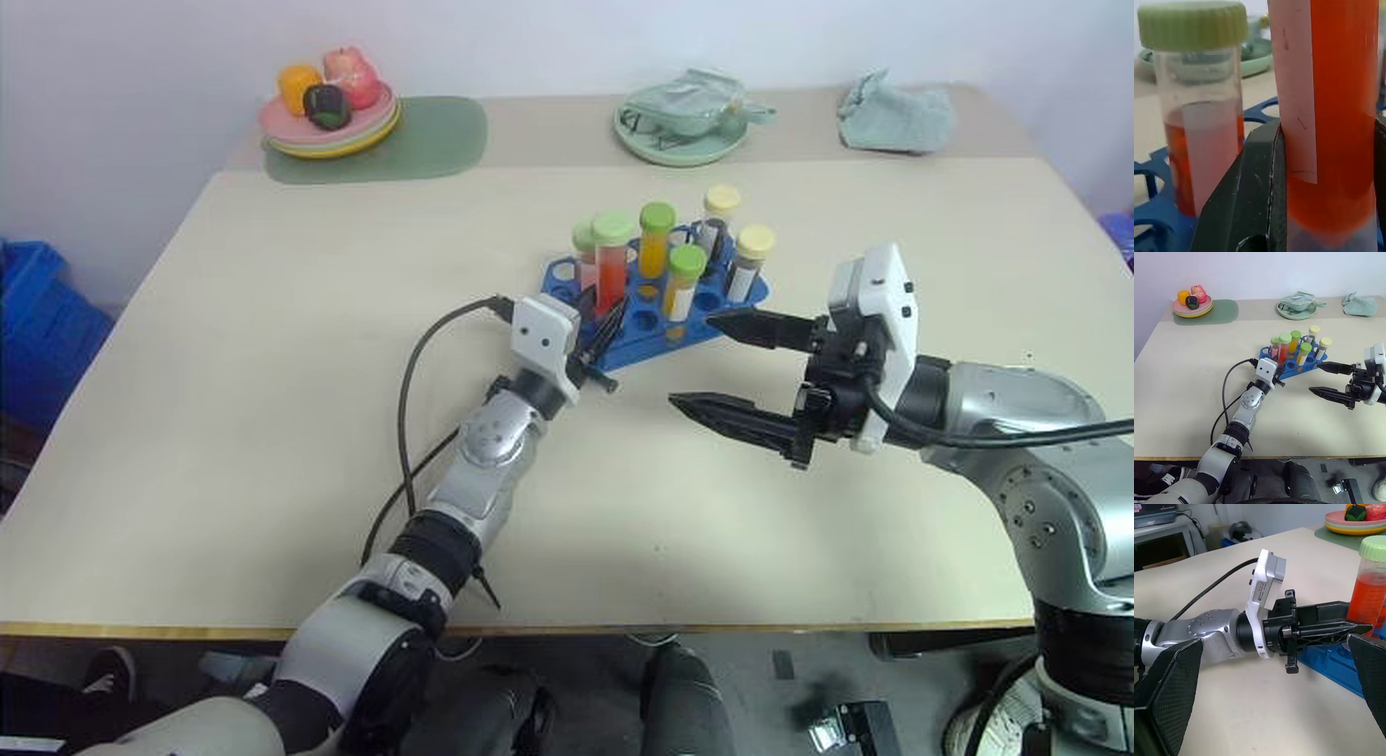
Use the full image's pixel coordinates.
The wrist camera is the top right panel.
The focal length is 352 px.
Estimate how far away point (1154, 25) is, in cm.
10.3
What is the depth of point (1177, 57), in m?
0.105
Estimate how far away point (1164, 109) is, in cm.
11.8
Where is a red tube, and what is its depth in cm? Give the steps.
Pixel: (1331, 89)
Endpoints: (1276, 81), (1377, 81)
Size in pixels = 1377 - 1276 = 101 px
Physical size ≈ 2.5 cm
Distance from the camera = focal length * physical size / size in pixels = 352 * 2.5 / 101 = 8.7 cm
